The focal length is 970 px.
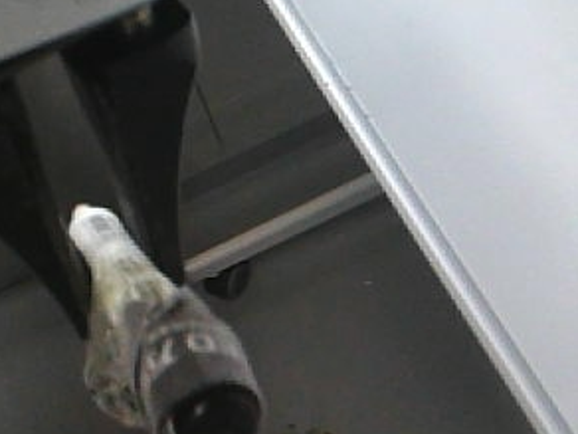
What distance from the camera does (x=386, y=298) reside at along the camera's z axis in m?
1.260

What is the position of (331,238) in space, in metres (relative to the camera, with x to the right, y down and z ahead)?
(0.056, 0.030, 1.320)

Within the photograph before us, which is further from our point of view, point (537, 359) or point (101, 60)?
point (537, 359)

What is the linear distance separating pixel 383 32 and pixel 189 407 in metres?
0.393

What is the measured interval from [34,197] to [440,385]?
102.7cm

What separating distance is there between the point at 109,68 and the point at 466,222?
1.037ft

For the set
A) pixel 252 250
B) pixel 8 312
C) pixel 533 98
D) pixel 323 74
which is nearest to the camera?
pixel 533 98

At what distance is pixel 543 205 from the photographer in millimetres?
436

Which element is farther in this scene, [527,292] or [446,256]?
[446,256]

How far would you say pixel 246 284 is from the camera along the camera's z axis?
1.302 m

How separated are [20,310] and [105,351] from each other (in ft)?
3.973

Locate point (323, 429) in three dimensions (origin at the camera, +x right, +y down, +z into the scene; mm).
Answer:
(42, 255, 1175)

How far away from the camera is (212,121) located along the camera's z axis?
120.5cm

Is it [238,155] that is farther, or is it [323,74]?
[238,155]

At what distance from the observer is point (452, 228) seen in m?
0.492

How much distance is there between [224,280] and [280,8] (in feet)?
2.331

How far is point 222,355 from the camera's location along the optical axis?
166 millimetres

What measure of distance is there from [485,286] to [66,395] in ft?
2.994

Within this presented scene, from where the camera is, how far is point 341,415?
1.181 meters

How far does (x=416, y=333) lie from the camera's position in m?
1.224

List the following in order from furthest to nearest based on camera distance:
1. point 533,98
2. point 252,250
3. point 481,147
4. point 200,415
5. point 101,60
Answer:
point 252,250, point 481,147, point 533,98, point 101,60, point 200,415

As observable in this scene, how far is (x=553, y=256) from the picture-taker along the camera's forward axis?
43.4 centimetres

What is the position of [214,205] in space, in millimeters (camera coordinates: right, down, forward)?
(-101, -16, 1328)
